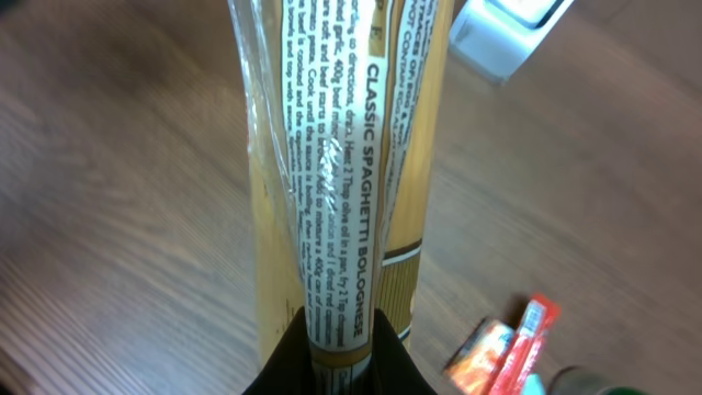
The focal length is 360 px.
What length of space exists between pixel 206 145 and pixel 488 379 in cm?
37.8

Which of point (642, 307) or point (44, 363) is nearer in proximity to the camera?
point (44, 363)

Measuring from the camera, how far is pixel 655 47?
440 millimetres

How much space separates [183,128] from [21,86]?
188 mm

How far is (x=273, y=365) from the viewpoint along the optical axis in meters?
0.063

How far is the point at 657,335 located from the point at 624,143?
217 millimetres

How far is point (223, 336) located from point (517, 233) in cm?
33.3

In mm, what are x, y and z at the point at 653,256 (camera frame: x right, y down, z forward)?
(344, 68, 396)

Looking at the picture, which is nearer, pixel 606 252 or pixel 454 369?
pixel 454 369

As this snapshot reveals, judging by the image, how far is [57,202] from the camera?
37.6 cm

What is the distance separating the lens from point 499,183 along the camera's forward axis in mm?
403

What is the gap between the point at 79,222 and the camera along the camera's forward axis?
374mm

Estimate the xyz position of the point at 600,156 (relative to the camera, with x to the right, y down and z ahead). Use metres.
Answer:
(0.298, -0.047, 0.416)

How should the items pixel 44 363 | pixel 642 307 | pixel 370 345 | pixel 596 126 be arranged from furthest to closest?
pixel 596 126 > pixel 642 307 > pixel 44 363 > pixel 370 345

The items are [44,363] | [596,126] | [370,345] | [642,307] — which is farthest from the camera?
[596,126]

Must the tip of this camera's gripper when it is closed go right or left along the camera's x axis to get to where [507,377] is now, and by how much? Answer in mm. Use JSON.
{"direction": "right", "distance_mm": 153}

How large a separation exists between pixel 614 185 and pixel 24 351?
2.149ft

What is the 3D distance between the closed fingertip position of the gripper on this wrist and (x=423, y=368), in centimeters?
31.4

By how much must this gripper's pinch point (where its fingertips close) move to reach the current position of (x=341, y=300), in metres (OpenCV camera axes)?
(-0.001, -0.017, -0.033)

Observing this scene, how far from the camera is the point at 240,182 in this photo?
0.390 metres

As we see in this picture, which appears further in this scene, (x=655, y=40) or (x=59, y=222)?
(x=655, y=40)

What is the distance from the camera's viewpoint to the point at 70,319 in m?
0.356

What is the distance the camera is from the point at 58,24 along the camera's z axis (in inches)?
16.17

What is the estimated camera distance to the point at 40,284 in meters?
0.361

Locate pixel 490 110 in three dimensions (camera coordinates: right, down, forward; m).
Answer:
(0.169, -0.102, 0.420)

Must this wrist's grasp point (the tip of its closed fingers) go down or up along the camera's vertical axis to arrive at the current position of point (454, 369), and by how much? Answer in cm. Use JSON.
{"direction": "down", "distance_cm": 13.7}

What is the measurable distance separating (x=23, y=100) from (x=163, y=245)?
23.1 cm
